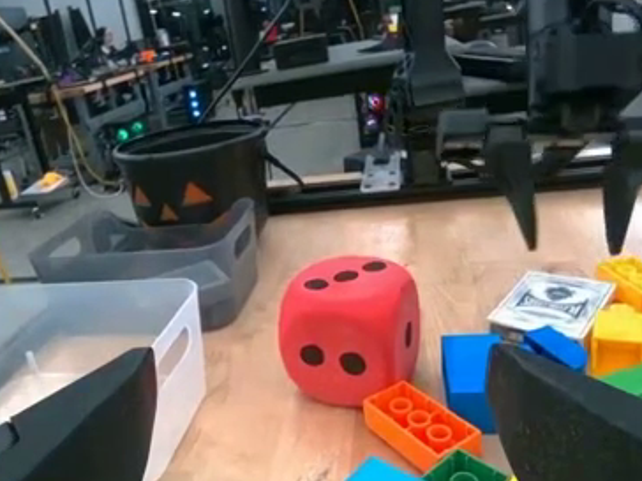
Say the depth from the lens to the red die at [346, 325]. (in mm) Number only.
353
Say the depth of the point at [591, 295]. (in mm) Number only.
429
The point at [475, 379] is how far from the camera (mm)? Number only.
343
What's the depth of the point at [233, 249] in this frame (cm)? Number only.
50.0
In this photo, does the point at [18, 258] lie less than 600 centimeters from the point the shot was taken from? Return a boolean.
true
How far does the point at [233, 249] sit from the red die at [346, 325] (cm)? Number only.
18.0
